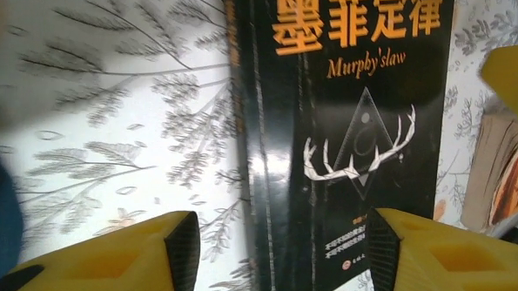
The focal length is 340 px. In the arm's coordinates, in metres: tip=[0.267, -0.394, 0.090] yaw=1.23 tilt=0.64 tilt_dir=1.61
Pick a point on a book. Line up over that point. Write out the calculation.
Book: at (510, 178)
Going straight down, the gripper lands at: (190, 149)
Offset right in the image: about 0.278 m
Offset up in the image: about -0.085 m
Image right, in the arm's axes = (cos(yaw), sin(yaw)) = (cos(1.23), sin(1.23)) = (0.334, 0.942)
Image up, in the arm's axes = (-sin(yaw), cos(yaw)) = (-0.942, 0.334)
Move = offset right * image right + offset up * image up = 0.278 * (0.334, 0.942) + (-0.085) * (-0.942, 0.334) = (0.173, 0.233) m
Target = tip + move = (0.267, -0.394) + (0.173, 0.233) = (0.440, -0.161) m
Length of the move = sqrt(0.173^2 + 0.233^2) = 0.290 m
Already lined up (within 0.02 m)? 0.290 >= 0.02, so no
